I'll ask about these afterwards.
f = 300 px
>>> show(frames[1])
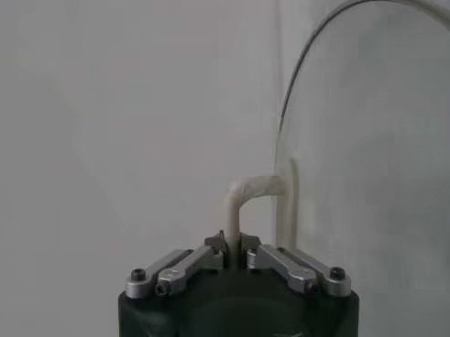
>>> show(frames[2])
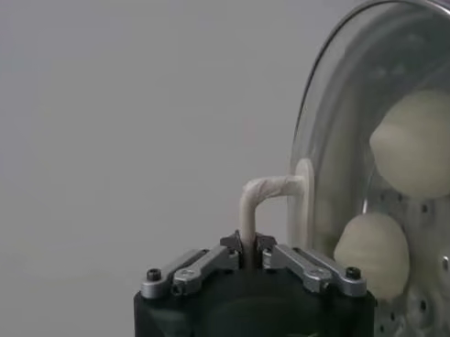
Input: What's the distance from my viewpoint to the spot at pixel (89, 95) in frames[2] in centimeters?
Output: about 52.8 cm
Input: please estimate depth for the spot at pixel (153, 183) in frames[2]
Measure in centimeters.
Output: about 53.6 cm
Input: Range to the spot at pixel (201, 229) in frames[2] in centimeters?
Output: about 53.8 cm
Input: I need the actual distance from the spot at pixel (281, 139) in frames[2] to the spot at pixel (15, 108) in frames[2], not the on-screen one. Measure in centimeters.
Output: about 45.8 cm
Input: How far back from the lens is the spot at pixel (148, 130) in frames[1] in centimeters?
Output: about 52.6 cm
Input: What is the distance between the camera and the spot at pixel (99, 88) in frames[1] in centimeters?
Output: about 51.2 cm
